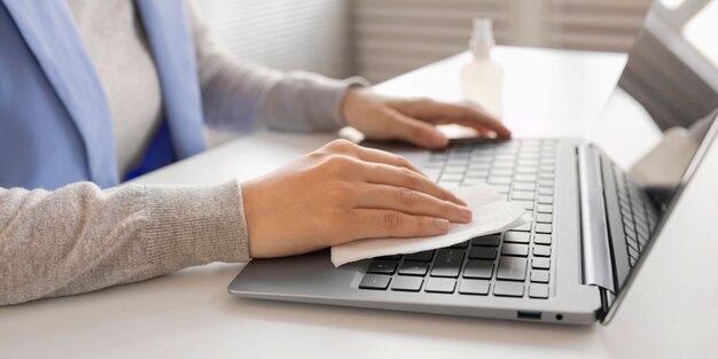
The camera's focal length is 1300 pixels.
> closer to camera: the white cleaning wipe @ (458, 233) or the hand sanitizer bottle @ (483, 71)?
Should be the white cleaning wipe.
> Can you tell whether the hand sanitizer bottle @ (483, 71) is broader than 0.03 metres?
yes
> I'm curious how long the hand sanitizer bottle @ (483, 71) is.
It comes to about 0.11 metres.
